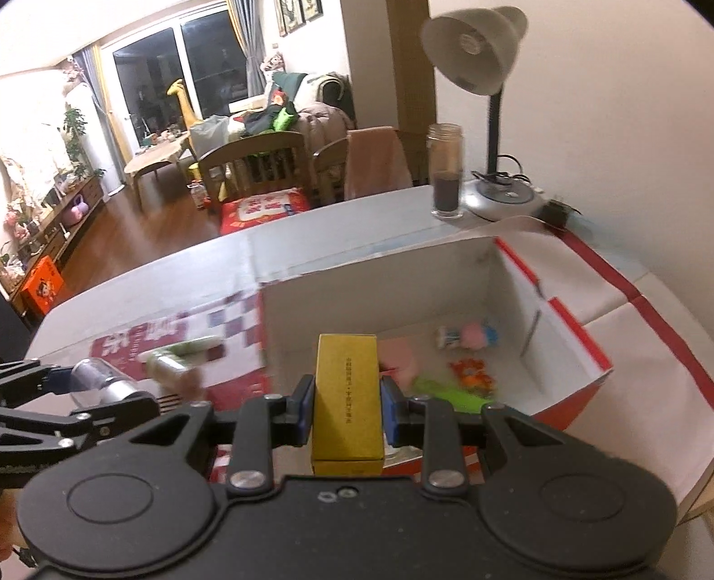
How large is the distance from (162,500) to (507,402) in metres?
0.345

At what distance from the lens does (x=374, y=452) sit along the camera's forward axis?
99mm

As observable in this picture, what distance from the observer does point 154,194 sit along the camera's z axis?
124.40 inches

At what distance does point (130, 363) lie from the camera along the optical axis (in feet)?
1.397

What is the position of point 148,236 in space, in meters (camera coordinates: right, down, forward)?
(-1.734, -0.465, 2.404)

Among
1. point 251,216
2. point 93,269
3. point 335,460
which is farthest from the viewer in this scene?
point 93,269

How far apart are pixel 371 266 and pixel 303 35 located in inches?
120.72

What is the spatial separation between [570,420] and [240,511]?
320 mm

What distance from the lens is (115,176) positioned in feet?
11.630

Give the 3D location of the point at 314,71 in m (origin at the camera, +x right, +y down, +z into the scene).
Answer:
(-0.345, -1.860, 2.414)

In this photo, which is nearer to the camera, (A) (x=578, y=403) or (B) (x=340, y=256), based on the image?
(A) (x=578, y=403)

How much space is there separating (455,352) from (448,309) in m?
0.064

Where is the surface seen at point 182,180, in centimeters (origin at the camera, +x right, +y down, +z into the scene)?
(-189.6, -122.6, 320.7)

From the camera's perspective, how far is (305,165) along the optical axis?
1307mm

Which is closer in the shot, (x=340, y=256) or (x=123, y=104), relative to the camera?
(x=340, y=256)

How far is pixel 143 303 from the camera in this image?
534 millimetres

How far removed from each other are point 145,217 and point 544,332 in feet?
11.101

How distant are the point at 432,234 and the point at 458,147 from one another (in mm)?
165

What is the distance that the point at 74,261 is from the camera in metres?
2.370

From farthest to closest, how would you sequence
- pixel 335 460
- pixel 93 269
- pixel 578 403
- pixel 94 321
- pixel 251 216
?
pixel 93 269, pixel 251 216, pixel 94 321, pixel 578 403, pixel 335 460

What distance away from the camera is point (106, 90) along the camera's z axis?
2.930 metres

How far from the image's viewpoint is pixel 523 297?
12.95 inches
